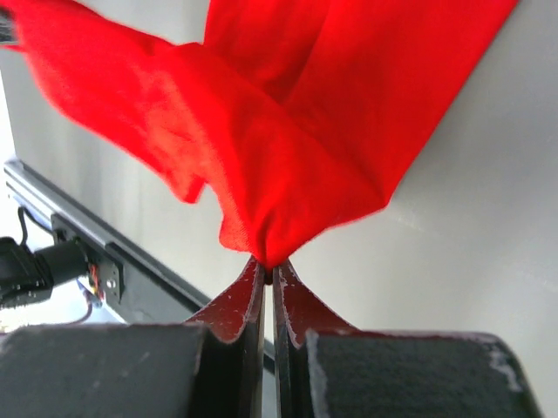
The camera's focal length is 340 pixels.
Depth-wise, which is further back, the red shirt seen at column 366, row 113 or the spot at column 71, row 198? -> The spot at column 71, row 198
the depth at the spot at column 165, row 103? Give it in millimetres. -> About 139 millimetres
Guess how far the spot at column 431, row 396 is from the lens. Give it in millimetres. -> About 30 millimetres
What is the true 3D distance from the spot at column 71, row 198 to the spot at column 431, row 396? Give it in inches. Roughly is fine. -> About 24 inches
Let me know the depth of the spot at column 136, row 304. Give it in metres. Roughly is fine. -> About 0.49 metres
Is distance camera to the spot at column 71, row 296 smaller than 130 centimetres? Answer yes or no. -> Yes
